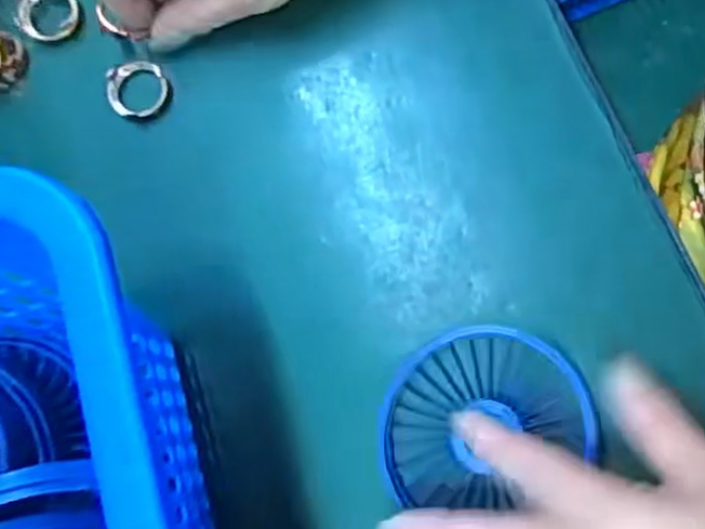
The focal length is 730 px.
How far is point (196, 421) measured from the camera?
0.342m

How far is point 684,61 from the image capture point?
1.040 meters

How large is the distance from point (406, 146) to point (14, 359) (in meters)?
0.179

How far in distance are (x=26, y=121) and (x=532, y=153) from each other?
0.247 meters

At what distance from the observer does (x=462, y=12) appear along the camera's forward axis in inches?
13.12

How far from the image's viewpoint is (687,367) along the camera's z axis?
0.296 meters

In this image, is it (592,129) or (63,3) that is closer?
(592,129)

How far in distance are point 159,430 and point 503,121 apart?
0.190m

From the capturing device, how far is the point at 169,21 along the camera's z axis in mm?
350

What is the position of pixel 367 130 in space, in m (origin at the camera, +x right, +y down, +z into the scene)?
(0.008, -0.063, 0.342)

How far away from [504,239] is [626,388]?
8.8 centimetres

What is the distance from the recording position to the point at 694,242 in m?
0.317

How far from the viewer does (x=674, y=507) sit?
0.775ft

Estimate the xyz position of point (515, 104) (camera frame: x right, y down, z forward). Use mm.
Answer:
(76, -74, 326)

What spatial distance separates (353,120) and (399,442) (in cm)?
14.7

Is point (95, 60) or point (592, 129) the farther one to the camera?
point (95, 60)

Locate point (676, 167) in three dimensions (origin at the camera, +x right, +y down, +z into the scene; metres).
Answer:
(0.166, -0.050, 0.348)

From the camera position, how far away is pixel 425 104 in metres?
0.335

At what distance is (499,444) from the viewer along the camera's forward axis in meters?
0.287

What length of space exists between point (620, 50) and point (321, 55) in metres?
0.850
